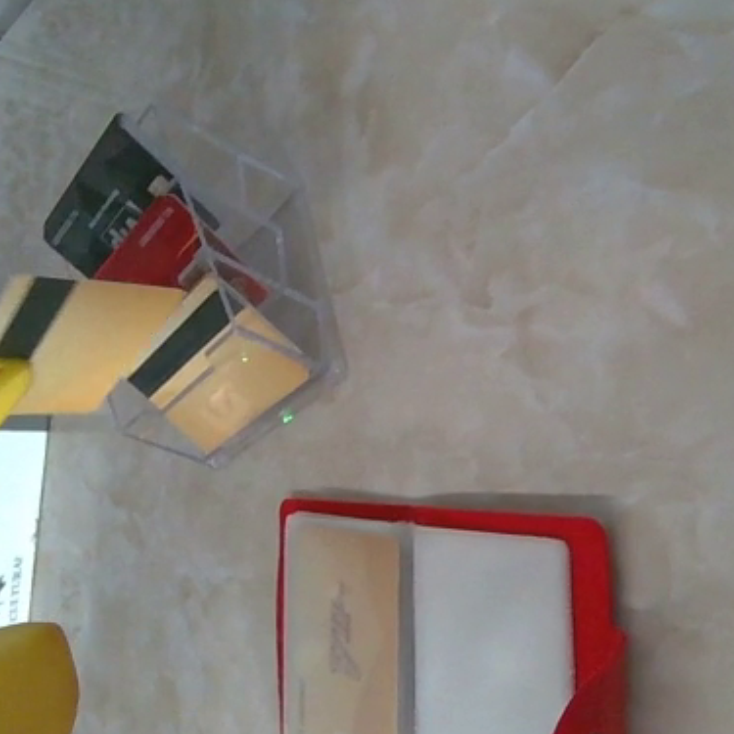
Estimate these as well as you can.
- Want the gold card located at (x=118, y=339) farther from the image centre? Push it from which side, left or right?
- Right
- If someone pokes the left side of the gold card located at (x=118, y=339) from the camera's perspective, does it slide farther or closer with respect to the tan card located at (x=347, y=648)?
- Closer
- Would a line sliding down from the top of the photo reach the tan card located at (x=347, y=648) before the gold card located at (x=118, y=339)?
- No
